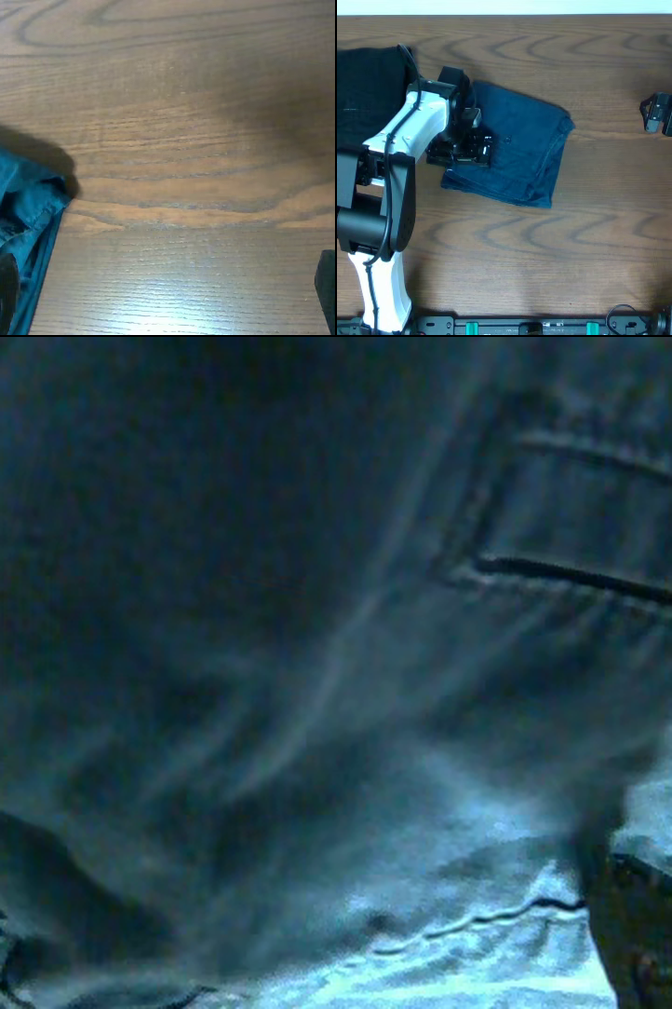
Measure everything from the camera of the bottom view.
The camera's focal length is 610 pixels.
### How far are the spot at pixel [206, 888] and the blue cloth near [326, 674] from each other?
4.1 cm

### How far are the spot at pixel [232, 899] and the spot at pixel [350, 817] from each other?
2.4 cm

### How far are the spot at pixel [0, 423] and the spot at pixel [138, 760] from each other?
4.4 cm

